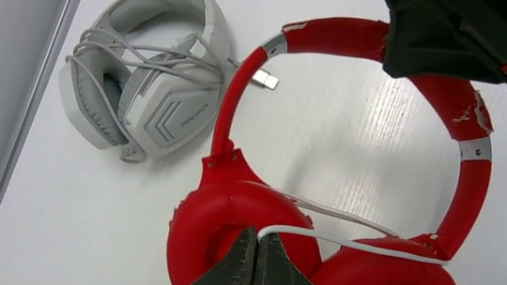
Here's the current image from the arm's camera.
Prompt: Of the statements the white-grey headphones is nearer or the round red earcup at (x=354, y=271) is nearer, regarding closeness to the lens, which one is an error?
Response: the white-grey headphones is nearer

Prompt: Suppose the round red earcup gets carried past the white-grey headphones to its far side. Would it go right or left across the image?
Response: left

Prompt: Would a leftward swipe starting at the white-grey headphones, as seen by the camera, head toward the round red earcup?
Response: no

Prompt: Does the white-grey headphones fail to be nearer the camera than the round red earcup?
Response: yes

